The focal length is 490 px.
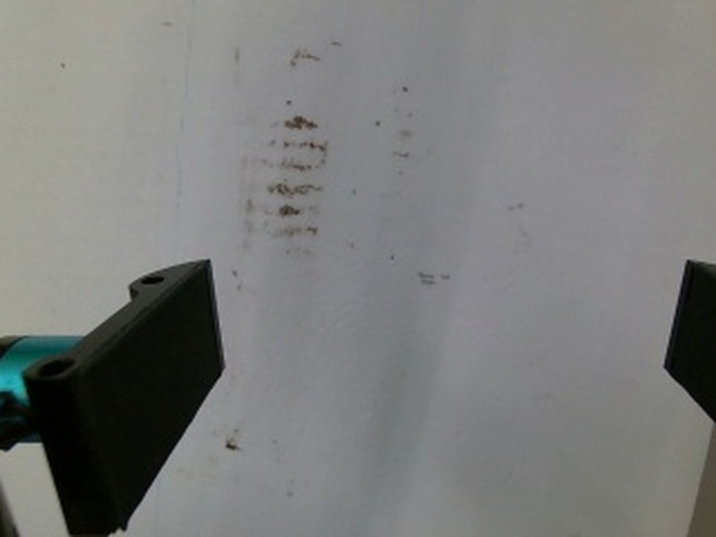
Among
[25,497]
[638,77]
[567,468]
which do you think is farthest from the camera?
[25,497]

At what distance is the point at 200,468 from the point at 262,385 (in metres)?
0.062

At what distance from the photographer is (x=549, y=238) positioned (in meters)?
0.244

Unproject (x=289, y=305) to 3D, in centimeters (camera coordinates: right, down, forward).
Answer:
(-3.6, 2.0, 26.6)

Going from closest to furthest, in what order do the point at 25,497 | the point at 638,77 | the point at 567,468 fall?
1. the point at 638,77
2. the point at 567,468
3. the point at 25,497

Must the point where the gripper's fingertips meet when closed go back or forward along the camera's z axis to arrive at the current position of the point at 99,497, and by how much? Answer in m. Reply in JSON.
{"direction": "back", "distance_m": 0.045}

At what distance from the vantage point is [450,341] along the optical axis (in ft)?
0.841

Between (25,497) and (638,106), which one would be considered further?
(25,497)

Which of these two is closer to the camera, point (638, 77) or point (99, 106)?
point (638, 77)

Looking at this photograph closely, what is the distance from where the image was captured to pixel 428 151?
9.74 inches

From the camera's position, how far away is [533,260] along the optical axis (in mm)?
246

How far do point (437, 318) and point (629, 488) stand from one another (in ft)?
0.465

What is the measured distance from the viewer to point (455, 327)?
0.255 metres

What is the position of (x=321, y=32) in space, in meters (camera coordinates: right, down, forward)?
(-0.018, -0.120, 0.249)

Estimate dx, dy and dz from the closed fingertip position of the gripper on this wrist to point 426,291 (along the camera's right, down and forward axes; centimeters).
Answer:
(1.7, 0.5, 14.3)

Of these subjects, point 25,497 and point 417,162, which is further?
point 25,497

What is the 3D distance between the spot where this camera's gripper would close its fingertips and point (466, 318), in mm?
148

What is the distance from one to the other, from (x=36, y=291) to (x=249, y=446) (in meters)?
0.146

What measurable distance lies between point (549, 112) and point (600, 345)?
4.88 inches

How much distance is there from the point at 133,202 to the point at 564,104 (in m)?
0.232

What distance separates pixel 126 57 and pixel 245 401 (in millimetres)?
194

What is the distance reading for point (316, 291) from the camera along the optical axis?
10.36 inches

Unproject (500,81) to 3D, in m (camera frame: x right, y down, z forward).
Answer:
(0.072, -0.094, 0.239)

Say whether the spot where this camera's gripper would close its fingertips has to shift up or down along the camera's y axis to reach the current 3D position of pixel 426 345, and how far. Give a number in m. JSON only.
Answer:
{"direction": "down", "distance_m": 0.034}

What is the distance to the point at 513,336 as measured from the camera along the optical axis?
25.2 centimetres

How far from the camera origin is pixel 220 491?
0.283 m

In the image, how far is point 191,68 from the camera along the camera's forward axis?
259mm
